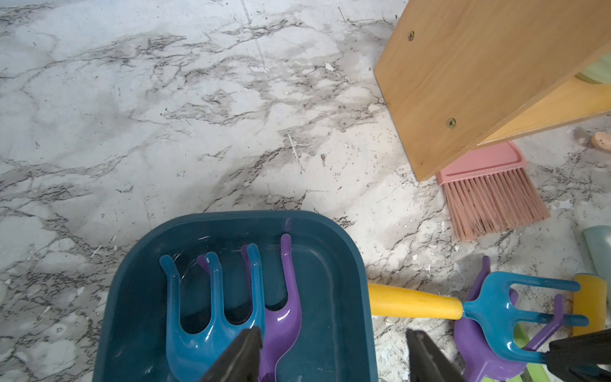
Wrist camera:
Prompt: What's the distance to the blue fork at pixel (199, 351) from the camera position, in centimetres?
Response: 18.7 centimetres or so.

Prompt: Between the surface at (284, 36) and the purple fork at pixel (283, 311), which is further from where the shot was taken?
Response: The more distant is the surface at (284, 36).

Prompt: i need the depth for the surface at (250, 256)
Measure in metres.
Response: It's 0.211 metres away.

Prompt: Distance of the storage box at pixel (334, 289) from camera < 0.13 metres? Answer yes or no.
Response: no

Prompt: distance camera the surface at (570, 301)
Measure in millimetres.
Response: Looks like 242 millimetres.

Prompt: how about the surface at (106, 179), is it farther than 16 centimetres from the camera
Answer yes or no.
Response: yes

